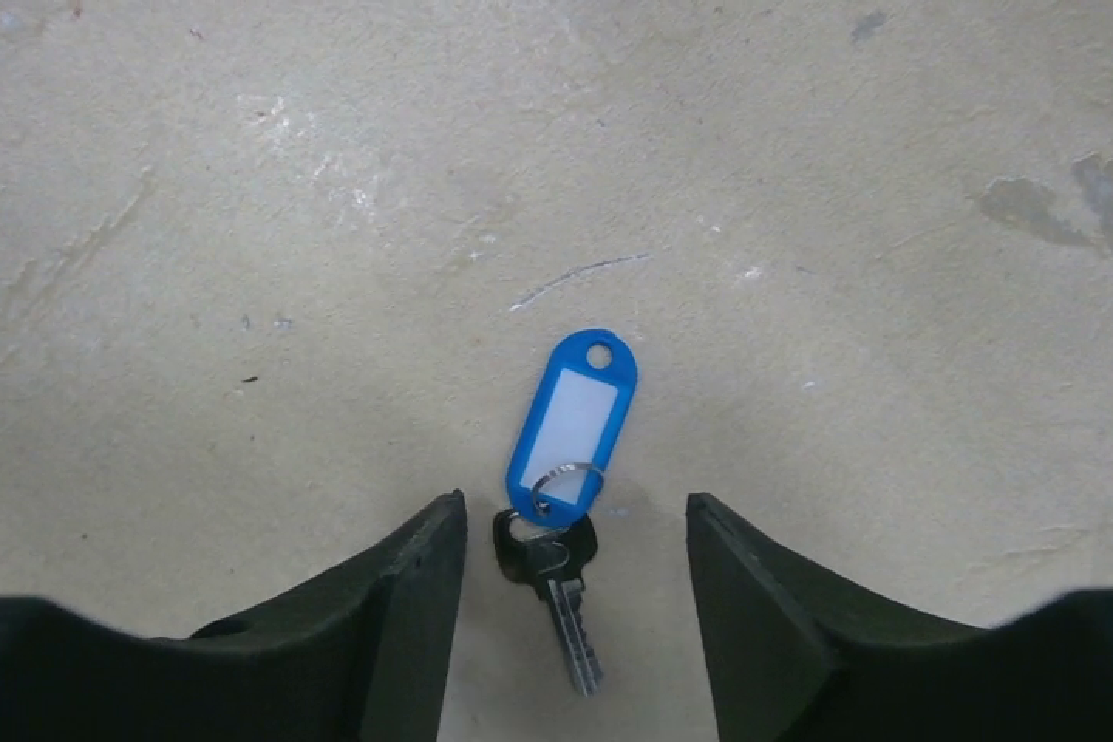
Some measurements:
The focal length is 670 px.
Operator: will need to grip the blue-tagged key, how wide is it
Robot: 2.2 cm.
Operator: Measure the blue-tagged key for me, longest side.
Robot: 4.9 cm.
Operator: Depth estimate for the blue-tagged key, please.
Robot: 16.1 cm.
